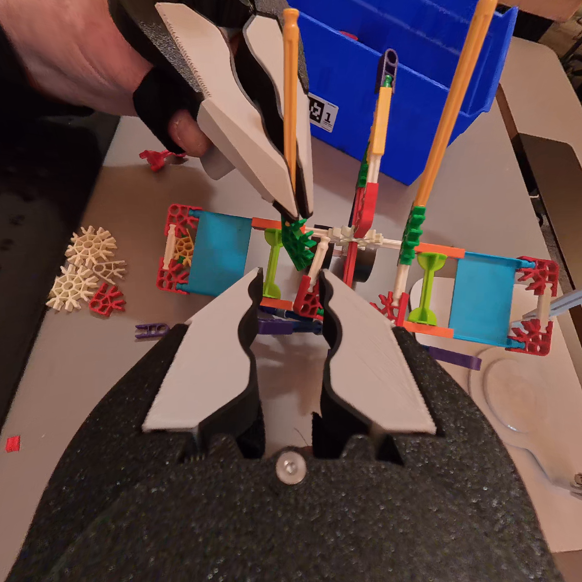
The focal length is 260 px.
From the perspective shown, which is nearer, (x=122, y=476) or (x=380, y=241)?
(x=122, y=476)

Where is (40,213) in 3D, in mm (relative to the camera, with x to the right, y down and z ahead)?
(-196, -60, 211)

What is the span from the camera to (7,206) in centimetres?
20.7

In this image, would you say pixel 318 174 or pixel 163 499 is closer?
pixel 163 499

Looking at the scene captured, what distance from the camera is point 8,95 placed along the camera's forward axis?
0.599 feet

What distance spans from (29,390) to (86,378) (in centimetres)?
3.5

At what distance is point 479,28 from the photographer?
0.094 meters

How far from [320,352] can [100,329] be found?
176 millimetres

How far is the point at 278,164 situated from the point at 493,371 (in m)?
0.253

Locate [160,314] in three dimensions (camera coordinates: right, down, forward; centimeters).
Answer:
(-10.7, 2.0, 21.6)

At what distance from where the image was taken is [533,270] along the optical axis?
0.505 ft

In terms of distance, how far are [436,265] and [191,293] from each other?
188 mm

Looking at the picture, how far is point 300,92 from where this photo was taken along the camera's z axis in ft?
0.474

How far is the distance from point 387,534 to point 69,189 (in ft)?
0.993

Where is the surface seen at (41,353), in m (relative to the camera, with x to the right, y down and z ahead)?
(-0.181, 0.046, 0.191)

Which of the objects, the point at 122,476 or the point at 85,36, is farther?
the point at 85,36

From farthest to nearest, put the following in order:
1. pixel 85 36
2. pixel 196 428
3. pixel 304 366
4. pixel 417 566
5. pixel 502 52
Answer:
pixel 502 52 → pixel 304 366 → pixel 85 36 → pixel 196 428 → pixel 417 566

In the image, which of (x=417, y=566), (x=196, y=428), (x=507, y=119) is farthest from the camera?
(x=507, y=119)

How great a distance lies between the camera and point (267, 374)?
21.2cm

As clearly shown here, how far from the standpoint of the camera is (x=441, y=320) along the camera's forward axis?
0.253 meters

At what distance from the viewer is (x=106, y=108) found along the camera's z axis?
0.620ft

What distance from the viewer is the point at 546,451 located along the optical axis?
0.710ft

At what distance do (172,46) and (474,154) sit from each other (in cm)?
39.7
